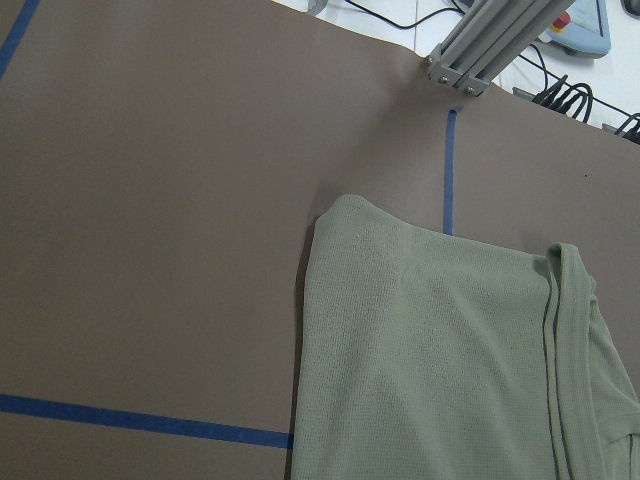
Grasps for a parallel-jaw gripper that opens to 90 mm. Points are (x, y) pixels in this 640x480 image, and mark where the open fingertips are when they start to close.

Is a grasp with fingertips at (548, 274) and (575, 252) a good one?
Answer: Yes

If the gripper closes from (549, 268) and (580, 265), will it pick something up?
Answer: Yes

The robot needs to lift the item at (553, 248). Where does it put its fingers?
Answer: [[541, 282], [581, 247]]

